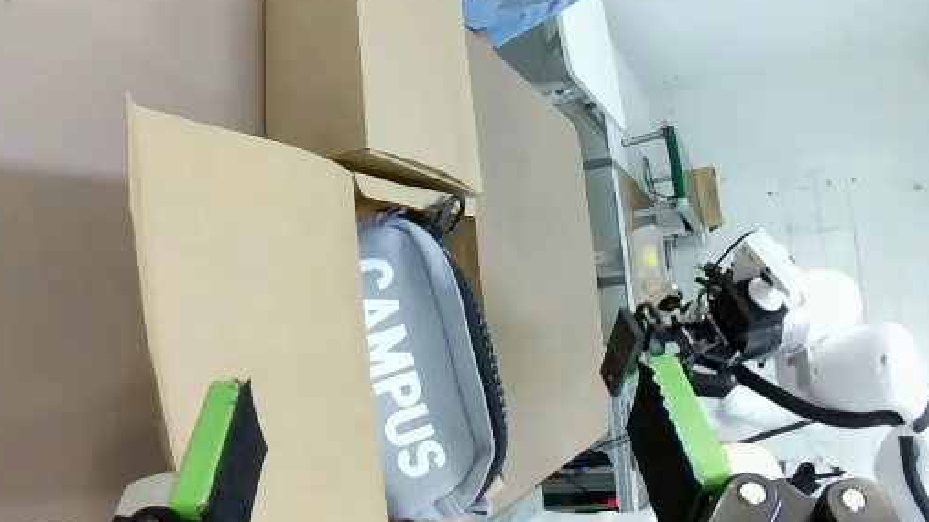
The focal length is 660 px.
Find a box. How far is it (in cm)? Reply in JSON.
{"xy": [222, 297], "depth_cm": 24.4}
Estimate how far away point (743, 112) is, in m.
3.136
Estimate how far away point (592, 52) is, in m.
1.689
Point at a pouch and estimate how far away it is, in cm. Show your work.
Pixel: (416, 380)
Opposite edges: (415, 222), (453, 518)
Span in the image = sqrt((453 - 415)^2 + (518 - 222)^2) = 298 px
Physical span ≈ 19.0 cm
Depth = focal length * physical span / span in the image = 660 * 19.0 / 298 = 42.1 cm
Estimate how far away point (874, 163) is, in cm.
268.2
